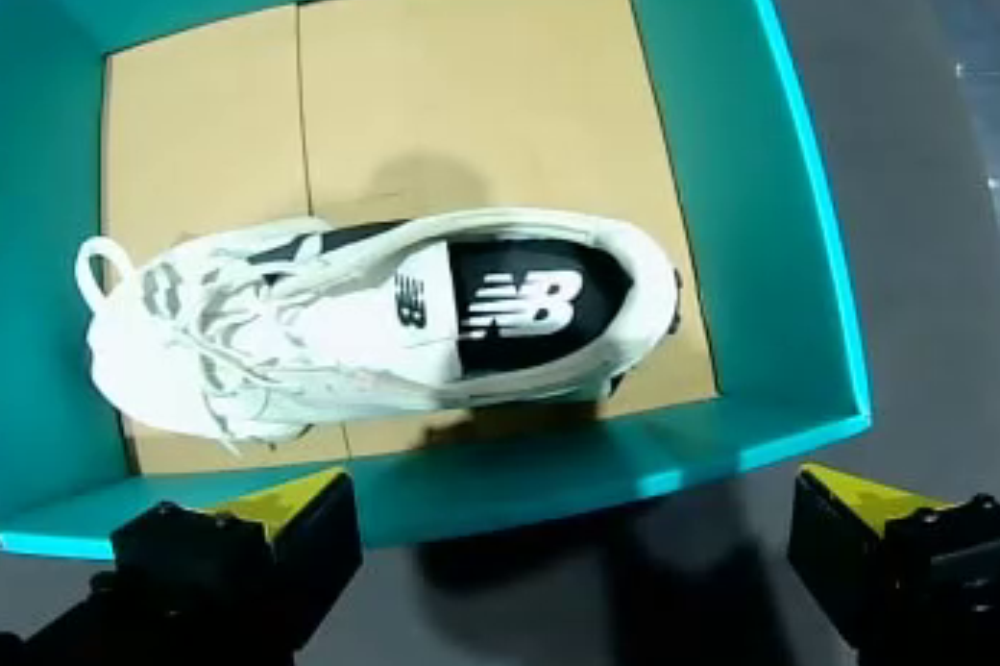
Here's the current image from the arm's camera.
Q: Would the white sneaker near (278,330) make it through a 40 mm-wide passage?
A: No
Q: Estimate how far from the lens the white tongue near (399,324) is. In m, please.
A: 0.221 m, roughly.
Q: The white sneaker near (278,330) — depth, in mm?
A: It's 229 mm away.
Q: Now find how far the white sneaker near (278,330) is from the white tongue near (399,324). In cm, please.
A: approx 5.7 cm
